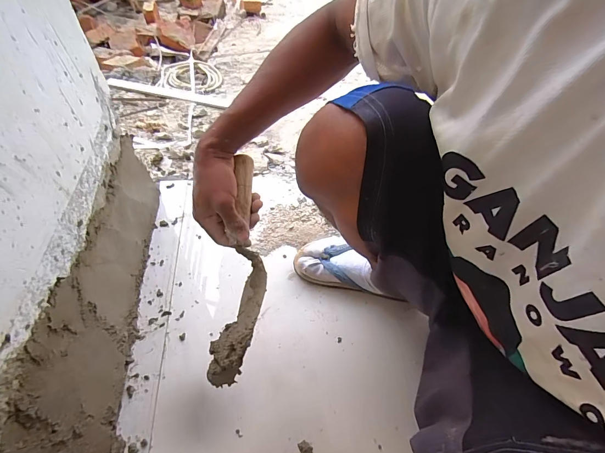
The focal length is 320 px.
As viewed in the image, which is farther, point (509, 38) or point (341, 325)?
point (341, 325)

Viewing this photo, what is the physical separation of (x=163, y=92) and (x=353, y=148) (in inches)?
43.08

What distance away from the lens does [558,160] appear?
0.17 metres

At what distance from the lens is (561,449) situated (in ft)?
0.65

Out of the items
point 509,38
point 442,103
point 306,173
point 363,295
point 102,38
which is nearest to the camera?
point 509,38

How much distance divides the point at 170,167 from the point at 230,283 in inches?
15.90

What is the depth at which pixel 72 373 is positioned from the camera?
16.31 inches

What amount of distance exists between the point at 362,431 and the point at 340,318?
0.18 metres

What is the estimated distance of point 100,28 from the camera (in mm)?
1367

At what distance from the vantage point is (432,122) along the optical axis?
244mm

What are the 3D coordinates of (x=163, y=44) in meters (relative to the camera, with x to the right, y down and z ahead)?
(-0.631, -0.827, 1.461)

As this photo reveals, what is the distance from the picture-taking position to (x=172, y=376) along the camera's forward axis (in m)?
0.54

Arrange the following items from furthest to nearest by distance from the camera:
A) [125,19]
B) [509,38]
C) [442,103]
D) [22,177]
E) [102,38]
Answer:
[125,19] → [102,38] → [22,177] → [442,103] → [509,38]

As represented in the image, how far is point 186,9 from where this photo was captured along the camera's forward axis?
1.74 metres

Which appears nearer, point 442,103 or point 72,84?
point 442,103

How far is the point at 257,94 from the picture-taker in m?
0.39

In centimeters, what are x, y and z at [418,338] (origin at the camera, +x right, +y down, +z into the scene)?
(21.2, 20.6, 59.2)

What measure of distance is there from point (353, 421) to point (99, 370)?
0.40 metres

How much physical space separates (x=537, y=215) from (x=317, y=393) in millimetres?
466

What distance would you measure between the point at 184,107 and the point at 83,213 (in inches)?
28.57

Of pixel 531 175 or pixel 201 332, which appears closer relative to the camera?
pixel 531 175

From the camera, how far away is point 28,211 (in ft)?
1.16

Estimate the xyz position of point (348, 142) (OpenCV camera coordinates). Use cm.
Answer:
(3.6, -6.5, 25.0)
